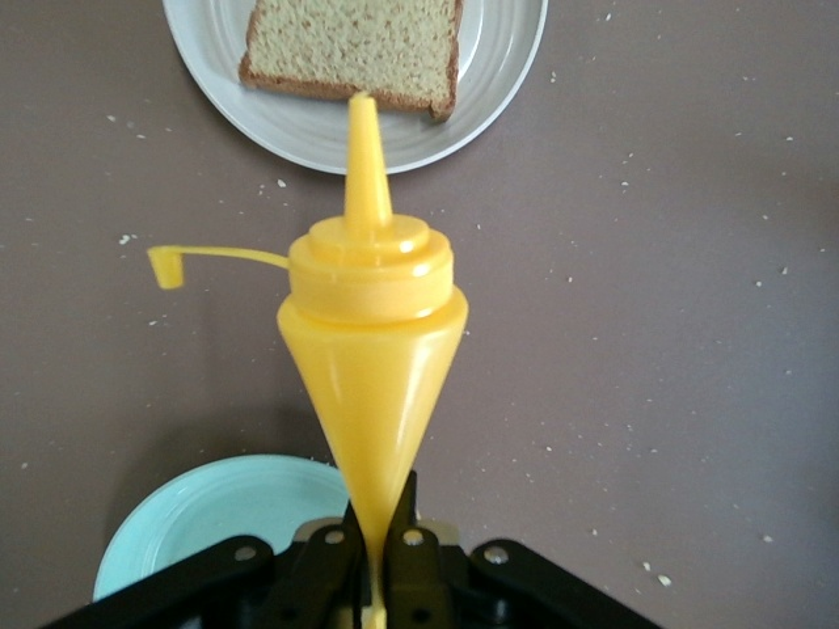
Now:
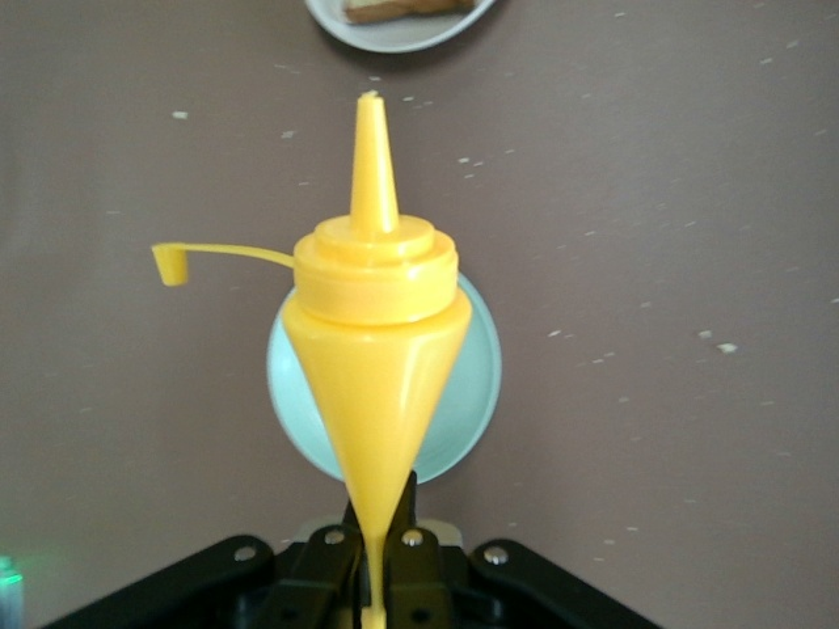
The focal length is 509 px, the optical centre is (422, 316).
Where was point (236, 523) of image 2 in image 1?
out of view
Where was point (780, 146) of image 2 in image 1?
[750, 379]
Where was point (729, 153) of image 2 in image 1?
[704, 379]
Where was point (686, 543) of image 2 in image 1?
out of view
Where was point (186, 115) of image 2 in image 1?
out of view
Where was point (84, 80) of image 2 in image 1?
out of view
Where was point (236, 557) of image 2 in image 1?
on the gripper
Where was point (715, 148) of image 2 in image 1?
[691, 370]
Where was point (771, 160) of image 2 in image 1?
[739, 392]
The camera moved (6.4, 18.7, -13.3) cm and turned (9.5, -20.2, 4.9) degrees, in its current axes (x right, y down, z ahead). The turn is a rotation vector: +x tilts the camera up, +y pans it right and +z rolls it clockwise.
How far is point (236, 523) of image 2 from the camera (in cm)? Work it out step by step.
Same point in image 1: out of view, so can't triangulate
Estimated depth ~ 47.3 cm
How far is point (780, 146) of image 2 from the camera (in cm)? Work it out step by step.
Same point in image 1: (750, 379)
Lens distortion: small
Without the rotation = (750, 379) rotated by (-9.5, 20.2, -4.9) degrees = (1133, 461)
Parallax in x = 1133 - 780 = 353 px
Pixels from centre = 1133 - 422 = 711 px
Depth = (focal length * move right - pixels from centre * move ahead) / parallax = (509 * 6.4 - 711 * (-13.3)) / 353 = (3257.6 - (-9456.3)) / 353 = 12713.9 / 353 = 36.0 cm
